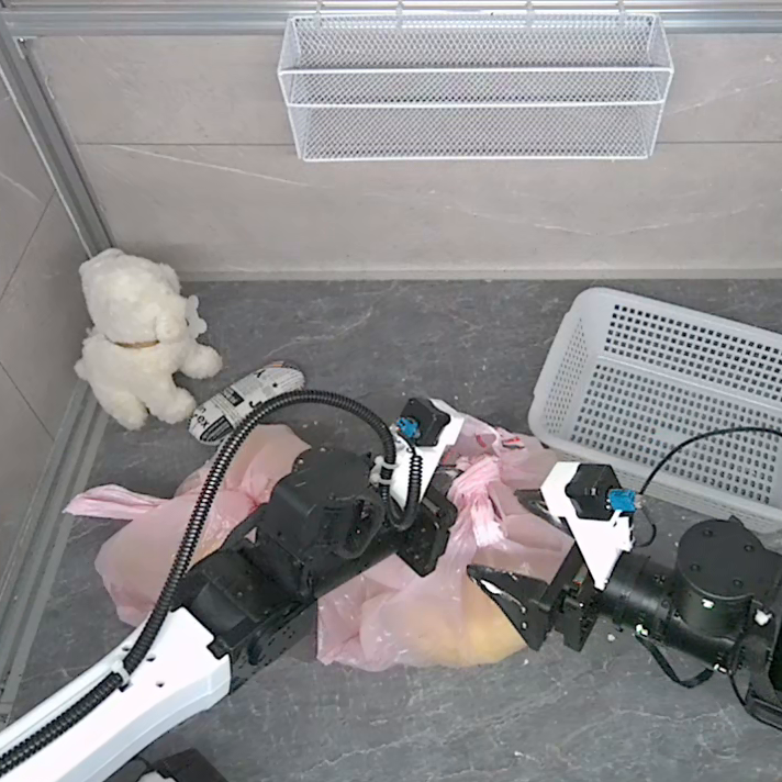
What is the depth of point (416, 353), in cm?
114.5
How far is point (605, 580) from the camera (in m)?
0.593
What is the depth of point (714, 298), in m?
1.208
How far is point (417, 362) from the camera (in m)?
1.131
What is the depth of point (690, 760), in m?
0.804
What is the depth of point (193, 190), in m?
1.155
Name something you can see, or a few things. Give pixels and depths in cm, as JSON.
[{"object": "white teddy bear", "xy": [140, 353], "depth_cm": 99.7}]
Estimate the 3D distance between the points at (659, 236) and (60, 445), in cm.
91.3
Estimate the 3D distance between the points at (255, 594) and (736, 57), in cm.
84.4
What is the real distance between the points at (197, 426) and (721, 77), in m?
0.800
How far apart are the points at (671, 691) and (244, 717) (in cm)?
44.9
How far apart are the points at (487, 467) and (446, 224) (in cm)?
56.7
